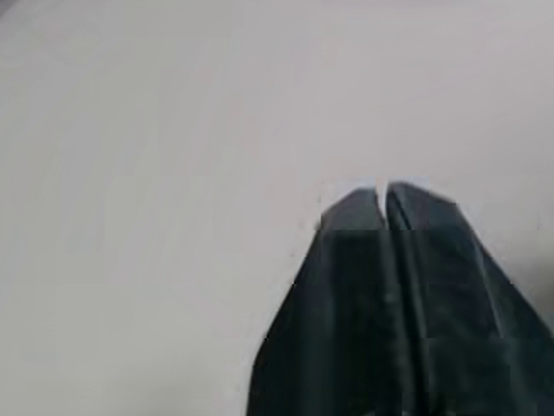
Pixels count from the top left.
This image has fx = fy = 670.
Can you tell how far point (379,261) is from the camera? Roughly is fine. 3 inches
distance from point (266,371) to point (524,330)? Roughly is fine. 1 inch
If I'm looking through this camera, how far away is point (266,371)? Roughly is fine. 3 inches
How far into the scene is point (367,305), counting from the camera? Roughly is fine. 3 inches
